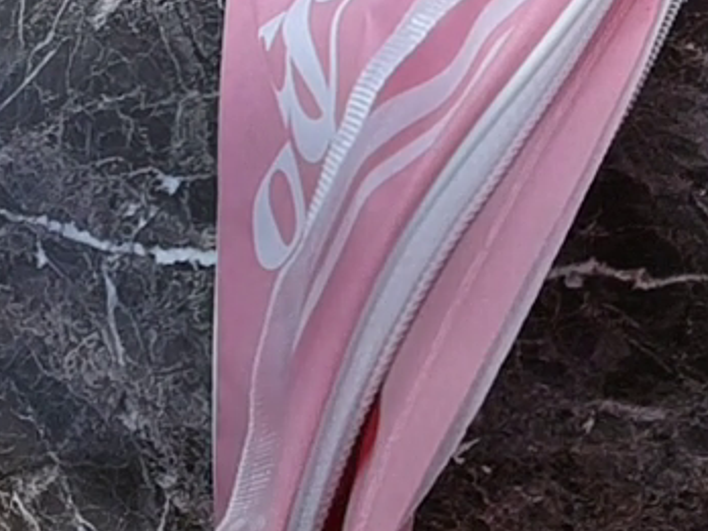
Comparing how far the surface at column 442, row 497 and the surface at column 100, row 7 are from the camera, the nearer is the surface at column 442, row 497.
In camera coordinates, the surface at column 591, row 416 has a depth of 162 millimeters.
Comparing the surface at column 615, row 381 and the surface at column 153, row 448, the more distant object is the surface at column 153, row 448.
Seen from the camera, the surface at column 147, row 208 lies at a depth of 237 millimeters.
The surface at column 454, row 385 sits 105 millimeters from the camera.
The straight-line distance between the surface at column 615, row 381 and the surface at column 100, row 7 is 246 millimeters.
